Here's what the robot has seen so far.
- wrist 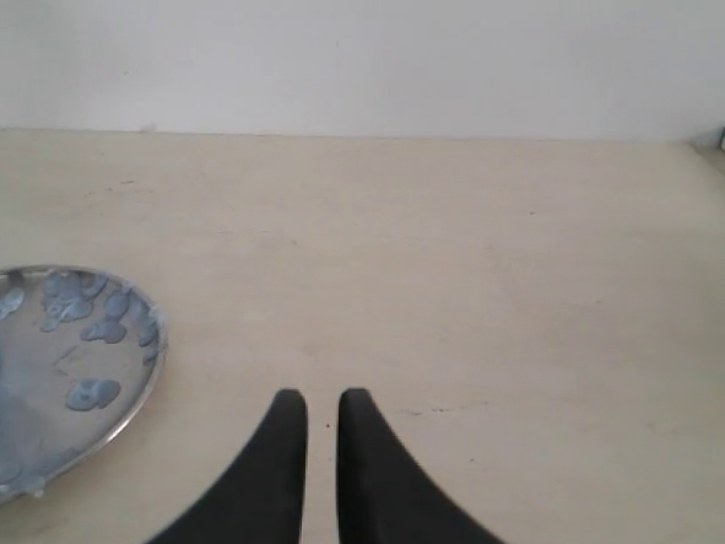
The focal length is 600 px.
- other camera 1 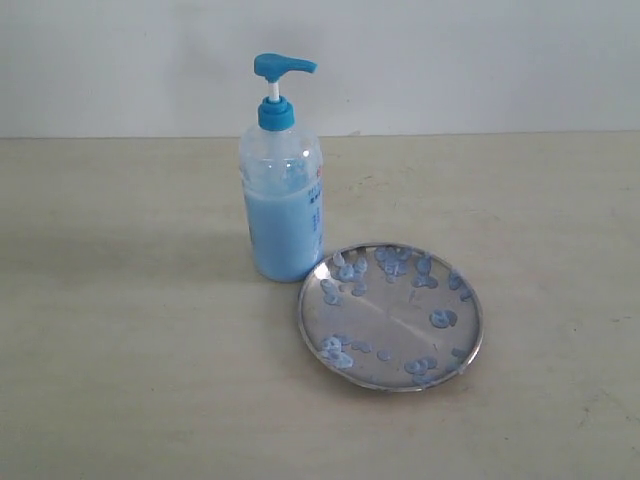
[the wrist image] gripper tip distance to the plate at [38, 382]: 305 millimeters
